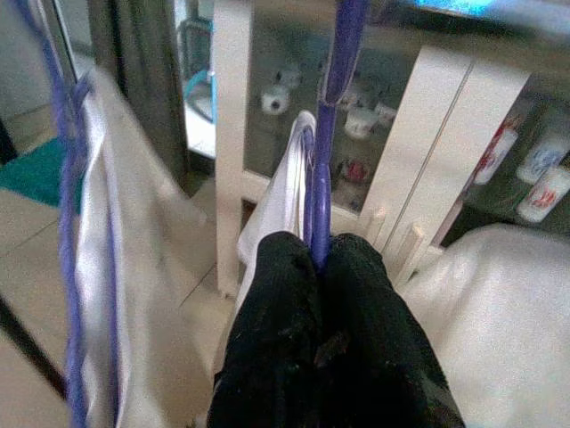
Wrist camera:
Prompt: How far does the camera sit from point (475, 123)? I need it in millimetres. Number only.
Response: 481

Prompt: How much distance separates the camera from point (386, 164)? I need it in millimetres. Number only.
Response: 567

Prompt: In this photo, does point (545, 341) lie less than 200 mm from the point the shot was taken from? Write 1 for yes and 0 for no.
Response: 0

Prompt: distance from camera to point (375, 267)? I need it in millimetres. Number only.
Response: 77

Prompt: what is distance of point (342, 83) to the camera
I need it in millimetres. Number only.
Response: 77

